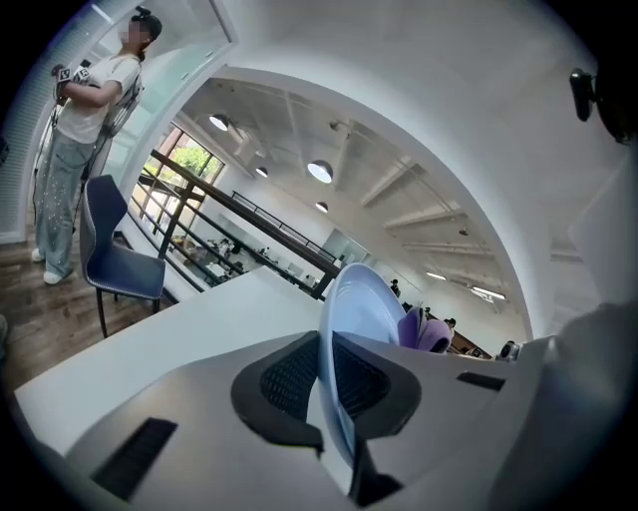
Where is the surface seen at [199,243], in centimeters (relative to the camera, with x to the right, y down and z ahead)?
(-96.0, -12.3, 103.6)

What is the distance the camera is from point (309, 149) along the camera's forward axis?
4389 millimetres

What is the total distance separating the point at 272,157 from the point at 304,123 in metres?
3.284

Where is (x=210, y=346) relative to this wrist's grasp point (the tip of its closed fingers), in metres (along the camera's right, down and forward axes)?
(-0.242, 0.140, 0.149)

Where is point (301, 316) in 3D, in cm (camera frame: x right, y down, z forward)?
(-7.5, 26.2, 64.4)

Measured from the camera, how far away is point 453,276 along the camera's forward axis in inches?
200.66

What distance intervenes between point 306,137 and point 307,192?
2540 mm

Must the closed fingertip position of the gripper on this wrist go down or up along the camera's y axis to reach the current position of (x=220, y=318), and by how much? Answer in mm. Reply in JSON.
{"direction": "down", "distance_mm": 111}

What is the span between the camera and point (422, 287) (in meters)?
6.564

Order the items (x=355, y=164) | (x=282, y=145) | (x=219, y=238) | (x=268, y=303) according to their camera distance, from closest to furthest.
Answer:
(x=268, y=303)
(x=355, y=164)
(x=282, y=145)
(x=219, y=238)

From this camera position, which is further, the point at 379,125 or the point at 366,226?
the point at 366,226

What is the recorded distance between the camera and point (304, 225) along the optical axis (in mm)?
6513

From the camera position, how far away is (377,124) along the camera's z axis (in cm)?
99.2

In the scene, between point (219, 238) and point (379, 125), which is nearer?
point (379, 125)

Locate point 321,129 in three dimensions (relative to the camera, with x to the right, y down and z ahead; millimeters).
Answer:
(81, -3376, 3238)

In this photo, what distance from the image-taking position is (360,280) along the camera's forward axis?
18.7cm

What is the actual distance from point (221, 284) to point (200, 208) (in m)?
6.952

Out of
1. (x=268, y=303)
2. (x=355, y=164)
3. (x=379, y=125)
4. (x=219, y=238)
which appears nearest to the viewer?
(x=268, y=303)

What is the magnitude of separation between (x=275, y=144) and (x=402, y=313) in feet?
21.904

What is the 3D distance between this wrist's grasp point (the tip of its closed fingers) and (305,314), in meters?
0.614

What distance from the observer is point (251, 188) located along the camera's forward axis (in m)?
6.215

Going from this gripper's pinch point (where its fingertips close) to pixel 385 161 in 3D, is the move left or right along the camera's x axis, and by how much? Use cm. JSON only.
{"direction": "right", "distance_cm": 171.6}

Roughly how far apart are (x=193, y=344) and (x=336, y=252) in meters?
6.446

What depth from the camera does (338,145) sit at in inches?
141.23

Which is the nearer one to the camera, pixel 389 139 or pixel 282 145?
pixel 389 139

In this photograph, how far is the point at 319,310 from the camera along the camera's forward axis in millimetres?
817

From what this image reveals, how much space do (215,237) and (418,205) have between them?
7.991 meters
